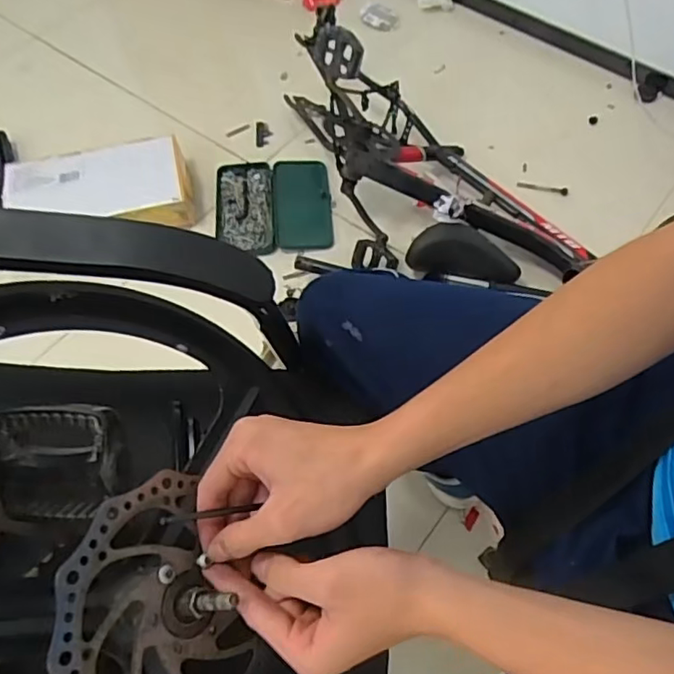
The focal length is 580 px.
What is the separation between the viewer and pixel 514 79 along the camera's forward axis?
1.525 meters

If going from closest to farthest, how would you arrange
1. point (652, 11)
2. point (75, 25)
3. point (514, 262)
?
point (514, 262) < point (652, 11) < point (75, 25)

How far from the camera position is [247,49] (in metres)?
1.890

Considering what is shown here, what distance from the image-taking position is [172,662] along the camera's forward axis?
0.332 m

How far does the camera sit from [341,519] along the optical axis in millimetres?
333

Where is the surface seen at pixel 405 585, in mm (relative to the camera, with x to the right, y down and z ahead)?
(40, 138, 311)

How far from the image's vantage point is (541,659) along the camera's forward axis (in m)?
0.288

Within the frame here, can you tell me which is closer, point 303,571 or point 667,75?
point 303,571

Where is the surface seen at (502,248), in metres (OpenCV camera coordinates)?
(0.340, -0.175, 1.148)

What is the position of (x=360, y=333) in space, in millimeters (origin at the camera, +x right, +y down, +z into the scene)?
(26, -2, 544)

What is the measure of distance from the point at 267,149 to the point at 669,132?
964 millimetres

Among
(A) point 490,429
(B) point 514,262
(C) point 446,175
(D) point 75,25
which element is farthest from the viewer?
(D) point 75,25

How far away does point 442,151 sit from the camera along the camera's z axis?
1.297 m

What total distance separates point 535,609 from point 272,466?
0.170 meters

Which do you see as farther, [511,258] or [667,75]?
[667,75]

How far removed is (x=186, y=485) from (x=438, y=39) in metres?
1.561

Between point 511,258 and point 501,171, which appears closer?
point 511,258

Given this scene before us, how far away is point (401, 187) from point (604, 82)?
2.418 ft

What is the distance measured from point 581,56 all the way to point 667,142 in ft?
1.152

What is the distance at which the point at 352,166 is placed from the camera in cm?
117.6

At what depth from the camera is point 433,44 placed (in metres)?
1.581

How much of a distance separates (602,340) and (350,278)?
30.7cm

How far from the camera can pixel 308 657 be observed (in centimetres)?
31.5
